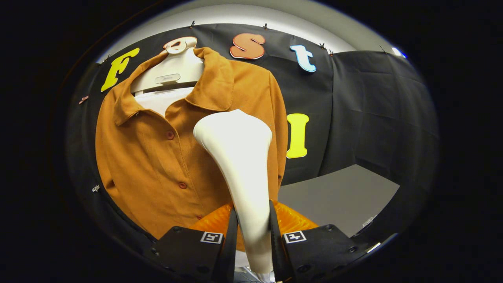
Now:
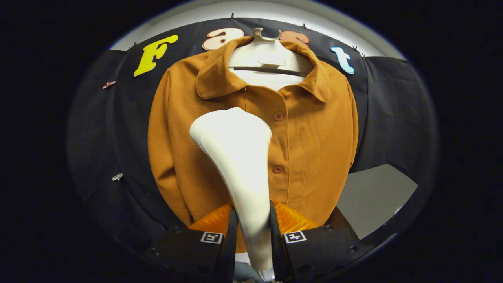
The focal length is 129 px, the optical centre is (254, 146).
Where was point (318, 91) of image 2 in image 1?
[209, 100]
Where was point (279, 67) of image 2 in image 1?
[178, 82]
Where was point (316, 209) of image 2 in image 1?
hidden
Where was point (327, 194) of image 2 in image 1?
hidden
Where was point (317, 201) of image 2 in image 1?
hidden
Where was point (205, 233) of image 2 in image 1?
on the gripper
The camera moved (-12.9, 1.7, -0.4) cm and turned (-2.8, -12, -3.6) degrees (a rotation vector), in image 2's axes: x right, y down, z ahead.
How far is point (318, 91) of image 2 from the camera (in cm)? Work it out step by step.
In image 1: (209, 100)
Lens distortion: too large to triangulate
Estimated depth ≈ 17.5 cm
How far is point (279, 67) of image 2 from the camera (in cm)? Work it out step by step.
In image 1: (178, 82)
Lens distortion: too large to triangulate
Estimated depth ≈ 18.2 cm
